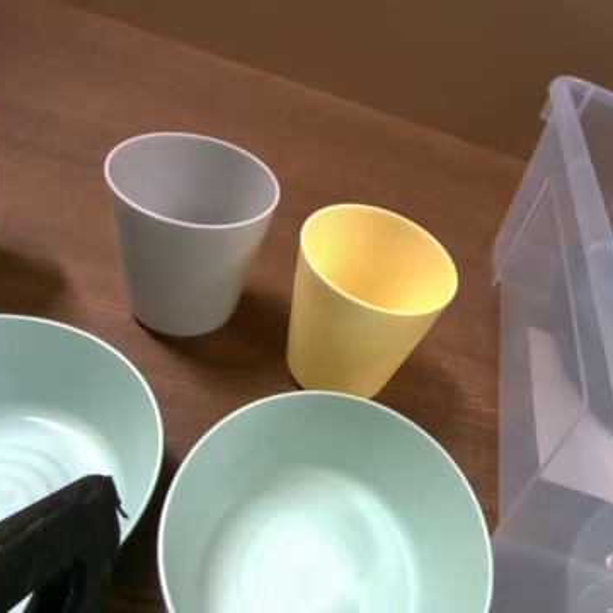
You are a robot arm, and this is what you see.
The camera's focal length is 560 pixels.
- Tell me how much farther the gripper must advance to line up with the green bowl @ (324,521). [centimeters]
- 10.6 cm in the pointing direction.
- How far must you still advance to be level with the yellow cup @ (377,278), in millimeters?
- The yellow cup @ (377,278): 207 mm.
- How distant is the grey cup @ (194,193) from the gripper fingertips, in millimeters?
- Estimated at 243 mm.
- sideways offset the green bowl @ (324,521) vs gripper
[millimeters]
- 27 mm to the left.
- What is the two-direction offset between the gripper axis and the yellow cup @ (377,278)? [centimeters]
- You'd move 0.6 cm to the left and 4.6 cm down.
